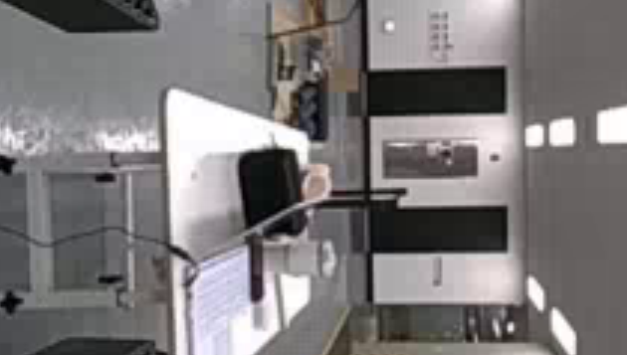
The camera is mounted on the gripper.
Question: In the actual world, the spot at x=479, y=210 is how far from the spot at x=285, y=287? Use m. Digits only.
Answer: 7.16

Question: Okay, the spot at x=616, y=93 versus the spot at x=479, y=210: which one's closer to the camera?
Answer: spot at x=616, y=93

Question: Which has the larger distance to the camera, the spot at x=249, y=70 or the spot at x=285, y=287?
Answer: spot at x=249, y=70

Question: As seen in the photo, which lies farther from the camera: the spot at x=252, y=43 or the spot at x=31, y=168?
Answer: spot at x=252, y=43

Question: Tell me the distance from the camera to the spot at x=55, y=120. Use m. Digits only.
Answer: 2.09

